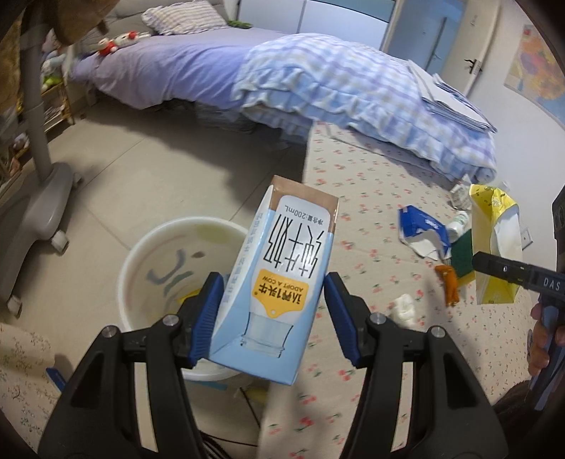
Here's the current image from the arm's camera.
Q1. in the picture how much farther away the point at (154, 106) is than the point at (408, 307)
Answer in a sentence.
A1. The point at (154, 106) is 25.9 inches farther back.

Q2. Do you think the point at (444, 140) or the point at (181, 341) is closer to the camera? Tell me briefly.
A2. Should be the point at (181, 341).

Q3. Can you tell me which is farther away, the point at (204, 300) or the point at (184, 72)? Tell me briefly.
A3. Farther: the point at (184, 72)

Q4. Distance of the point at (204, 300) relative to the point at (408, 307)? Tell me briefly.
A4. Looks like 9.2 inches.

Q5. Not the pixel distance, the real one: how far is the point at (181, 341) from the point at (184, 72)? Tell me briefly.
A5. Roughly 30.7 inches.

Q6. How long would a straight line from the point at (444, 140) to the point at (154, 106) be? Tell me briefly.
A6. Approximately 48.9 inches.

